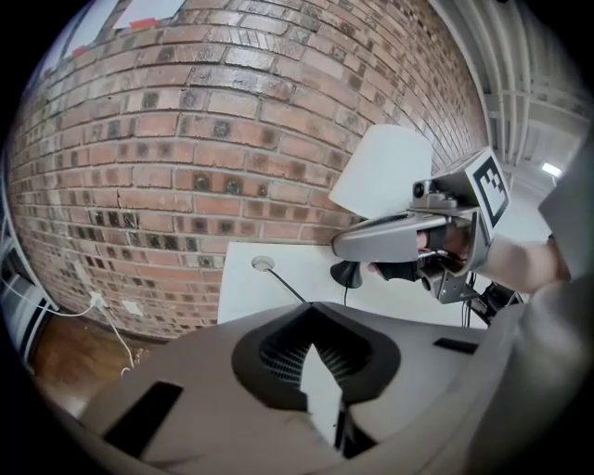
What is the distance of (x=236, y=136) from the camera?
0.256 meters

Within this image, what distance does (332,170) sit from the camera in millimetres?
380

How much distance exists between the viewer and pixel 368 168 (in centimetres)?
21.2

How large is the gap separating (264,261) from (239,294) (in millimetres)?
131

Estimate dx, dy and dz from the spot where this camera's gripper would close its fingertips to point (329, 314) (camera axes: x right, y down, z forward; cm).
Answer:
(0.7, 0.0, -2.5)

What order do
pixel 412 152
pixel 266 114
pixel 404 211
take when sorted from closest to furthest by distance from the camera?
pixel 404 211 → pixel 412 152 → pixel 266 114

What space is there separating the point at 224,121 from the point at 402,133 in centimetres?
35.2

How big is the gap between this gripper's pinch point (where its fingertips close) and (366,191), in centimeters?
18.1

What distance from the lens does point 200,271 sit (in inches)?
14.75

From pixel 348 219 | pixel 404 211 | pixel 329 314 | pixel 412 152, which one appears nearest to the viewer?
pixel 329 314

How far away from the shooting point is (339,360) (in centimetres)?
6.9

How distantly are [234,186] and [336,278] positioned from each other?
347mm

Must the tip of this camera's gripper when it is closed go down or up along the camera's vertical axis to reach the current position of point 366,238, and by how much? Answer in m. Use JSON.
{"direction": "up", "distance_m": 0.049}

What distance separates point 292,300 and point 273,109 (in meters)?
0.420

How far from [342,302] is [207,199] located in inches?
15.88

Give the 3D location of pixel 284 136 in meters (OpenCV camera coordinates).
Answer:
(-0.054, -0.230, 0.293)

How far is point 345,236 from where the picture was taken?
12.2cm

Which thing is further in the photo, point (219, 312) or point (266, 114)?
point (266, 114)

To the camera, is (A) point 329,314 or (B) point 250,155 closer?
(A) point 329,314

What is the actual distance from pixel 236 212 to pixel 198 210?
0.099m

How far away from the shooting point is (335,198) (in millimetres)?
254

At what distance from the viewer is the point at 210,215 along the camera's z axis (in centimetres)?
31.8

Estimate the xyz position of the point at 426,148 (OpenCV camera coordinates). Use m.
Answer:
(0.212, -0.150, 0.180)

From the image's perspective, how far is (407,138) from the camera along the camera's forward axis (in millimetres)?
178

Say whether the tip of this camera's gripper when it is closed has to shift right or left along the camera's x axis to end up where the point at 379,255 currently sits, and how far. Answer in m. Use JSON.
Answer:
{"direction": "right", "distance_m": 0.052}

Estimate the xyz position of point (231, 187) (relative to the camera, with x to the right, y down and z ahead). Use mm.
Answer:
(-184, -111, 309)
